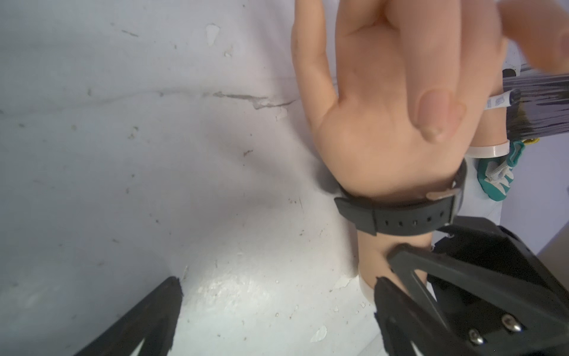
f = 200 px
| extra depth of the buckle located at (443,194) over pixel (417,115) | 0.037 m |
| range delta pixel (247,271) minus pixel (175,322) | 0.034 m |
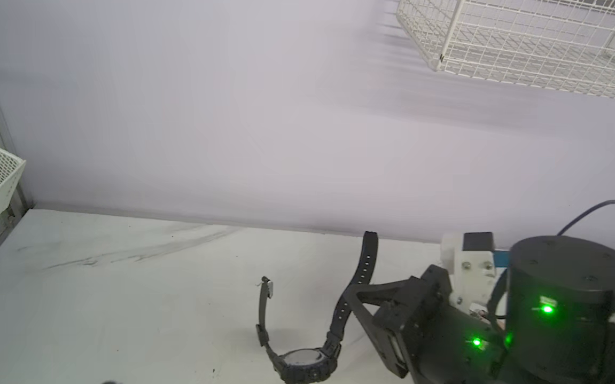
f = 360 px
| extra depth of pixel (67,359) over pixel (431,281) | 0.104 m |
